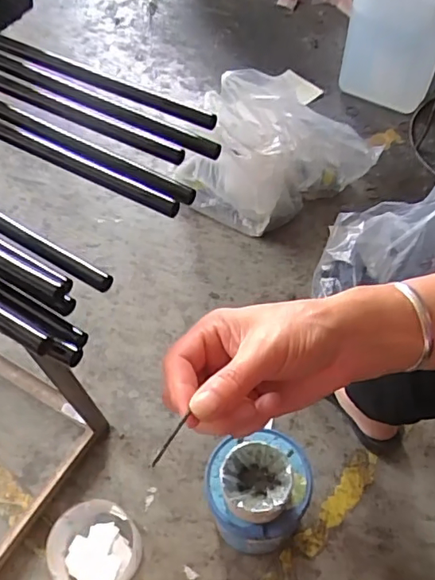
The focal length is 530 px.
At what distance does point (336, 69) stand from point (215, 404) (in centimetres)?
125.1

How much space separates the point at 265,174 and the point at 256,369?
2.072 feet

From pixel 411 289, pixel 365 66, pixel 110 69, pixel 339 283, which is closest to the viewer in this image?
pixel 411 289

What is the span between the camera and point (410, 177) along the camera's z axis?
1.122 meters

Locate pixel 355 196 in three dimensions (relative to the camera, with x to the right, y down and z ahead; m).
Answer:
(0.283, -0.192, 1.088)

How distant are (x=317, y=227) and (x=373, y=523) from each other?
54.4cm

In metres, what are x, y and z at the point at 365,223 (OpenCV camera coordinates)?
(0.257, -0.115, 0.918)

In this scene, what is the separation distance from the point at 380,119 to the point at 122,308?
73.6 cm

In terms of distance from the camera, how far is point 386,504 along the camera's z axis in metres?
0.746

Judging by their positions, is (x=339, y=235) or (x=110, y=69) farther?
(x=110, y=69)

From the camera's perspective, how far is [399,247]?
88.0 centimetres

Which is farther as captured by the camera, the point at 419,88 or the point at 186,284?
the point at 419,88

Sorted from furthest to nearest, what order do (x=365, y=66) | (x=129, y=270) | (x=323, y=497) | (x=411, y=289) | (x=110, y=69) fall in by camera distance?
(x=110, y=69), (x=365, y=66), (x=129, y=270), (x=323, y=497), (x=411, y=289)

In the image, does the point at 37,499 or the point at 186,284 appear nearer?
the point at 37,499

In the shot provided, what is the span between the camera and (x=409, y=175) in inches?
44.24

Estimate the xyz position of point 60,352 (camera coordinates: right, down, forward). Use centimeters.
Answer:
(-8.0, 3.2, 27.4)

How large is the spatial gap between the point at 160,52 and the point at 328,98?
0.421 m

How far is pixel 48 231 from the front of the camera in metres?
1.029

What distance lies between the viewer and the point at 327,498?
74.7cm

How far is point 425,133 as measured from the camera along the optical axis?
114.6cm

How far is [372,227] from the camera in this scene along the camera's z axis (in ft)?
3.005

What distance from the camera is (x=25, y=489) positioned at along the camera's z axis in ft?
2.590

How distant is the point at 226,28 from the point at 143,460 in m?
1.151
